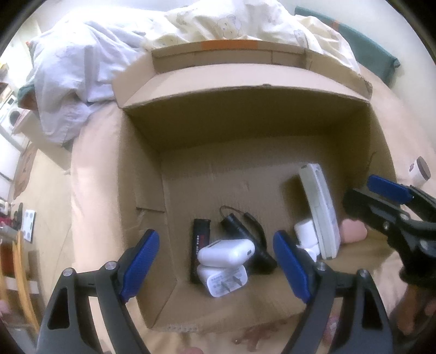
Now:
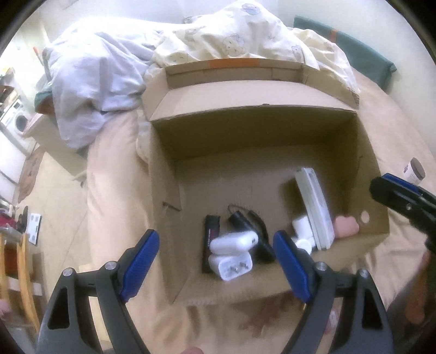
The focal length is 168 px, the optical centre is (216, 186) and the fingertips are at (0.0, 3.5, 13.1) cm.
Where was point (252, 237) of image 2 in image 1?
[247, 248]
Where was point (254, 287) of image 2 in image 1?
[247, 306]
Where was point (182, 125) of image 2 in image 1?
[162, 110]
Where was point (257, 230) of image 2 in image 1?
[254, 236]
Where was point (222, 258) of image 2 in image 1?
[212, 272]
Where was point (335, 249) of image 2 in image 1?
[341, 257]
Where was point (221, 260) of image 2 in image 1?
[210, 274]
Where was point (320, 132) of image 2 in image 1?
[328, 122]
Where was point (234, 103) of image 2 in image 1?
[226, 83]
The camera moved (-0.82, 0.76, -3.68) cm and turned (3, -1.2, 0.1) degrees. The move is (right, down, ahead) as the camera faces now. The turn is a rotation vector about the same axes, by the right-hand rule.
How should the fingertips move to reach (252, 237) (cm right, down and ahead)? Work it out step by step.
Match in image 1: (247, 248)
Lens distortion: small
Corrected for the turn = (247, 248) rotated by (-3, 1.2, -0.1) degrees = (251, 258)
Shift in y = 258 - 237 = 21 px
Pixels from centre = 258 - 186 = 72 px
Depth = (focal length * move down - pixels from centre * move ahead) / shift = (168 * 0.76 - 72 * (-3.68)) / 21 = (127.68 - (-264.96)) / 21 = 392.64 / 21 = 18.7 cm
Right of the camera ~ 4.2 cm
Down from the camera ~ 6.0 cm
From the fingertips = (right, down, depth) - fingertips = (4.2, 6.0, 18.7) - (0.0, 3.5, 13.1) = (4.2, 2.5, 5.6) cm
Would closing now pinch that exact spot? no
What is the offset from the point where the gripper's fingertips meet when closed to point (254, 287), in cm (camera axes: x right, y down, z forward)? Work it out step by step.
Match in image 1: (247, 306)
Lens distortion: too large to triangulate
Depth by eye ~ 13.7 cm
Right of the camera ~ 3.7 cm
Down from the camera ~ 9.8 cm
From the fingertips = (right, down, depth) - fingertips = (3.7, 9.8, 13.7) - (0.0, 3.5, 13.1) = (3.7, 6.3, 0.6) cm
Would closing now pinch that exact spot? no
